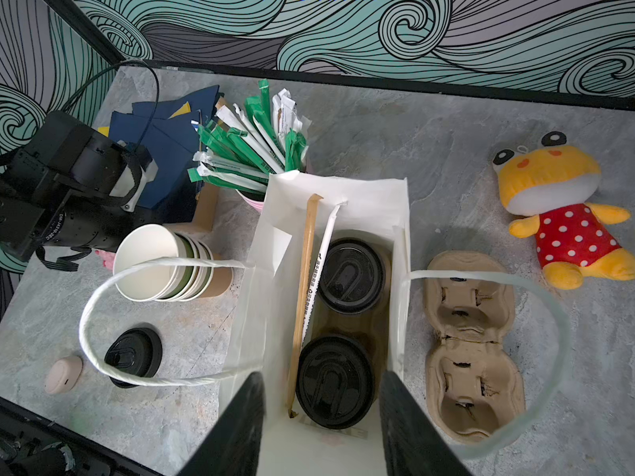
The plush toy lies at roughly 0.36 m from the camera.
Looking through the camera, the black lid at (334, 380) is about 0.28 m away.
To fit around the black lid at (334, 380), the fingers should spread 0.08 m.
